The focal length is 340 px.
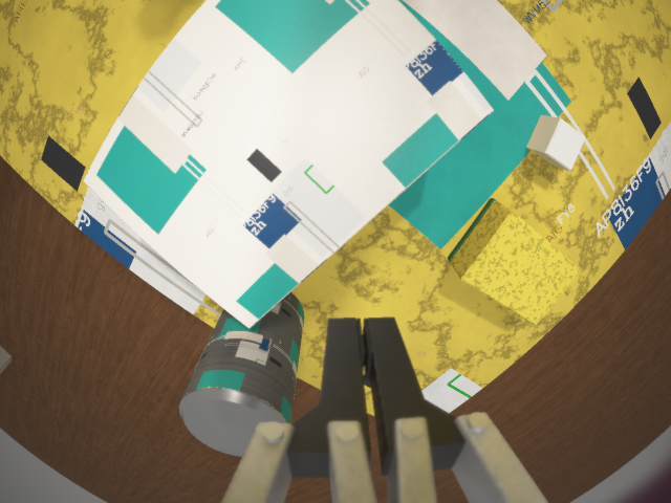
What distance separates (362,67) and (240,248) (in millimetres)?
99

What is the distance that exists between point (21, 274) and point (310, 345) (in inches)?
71.44

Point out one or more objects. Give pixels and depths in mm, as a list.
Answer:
- box [279,138]: 136 mm
- sponge [512,263]: 216 mm
- cube [556,141]: 187 mm
- can [244,377]: 167 mm

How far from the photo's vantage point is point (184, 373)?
4.561 ft

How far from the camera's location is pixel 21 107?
19.3 centimetres

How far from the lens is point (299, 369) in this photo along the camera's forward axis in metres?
0.305

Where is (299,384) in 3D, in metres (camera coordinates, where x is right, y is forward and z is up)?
(-0.159, 1.394, -0.582)

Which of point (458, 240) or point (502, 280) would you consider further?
point (458, 240)

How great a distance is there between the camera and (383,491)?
188.6 centimetres

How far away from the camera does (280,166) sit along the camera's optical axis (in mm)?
141

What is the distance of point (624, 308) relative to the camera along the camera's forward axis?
49.34 inches

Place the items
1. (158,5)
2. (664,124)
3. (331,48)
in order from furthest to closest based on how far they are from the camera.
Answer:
1. (664,124)
2. (158,5)
3. (331,48)

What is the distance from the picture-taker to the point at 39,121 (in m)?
0.200

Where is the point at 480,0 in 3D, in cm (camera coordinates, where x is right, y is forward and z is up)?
(10.1, 17.2, 17.4)

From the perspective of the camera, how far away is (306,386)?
139.9 centimetres

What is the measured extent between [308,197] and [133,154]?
89 mm

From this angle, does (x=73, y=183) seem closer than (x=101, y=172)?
No

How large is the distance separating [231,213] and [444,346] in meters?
0.232
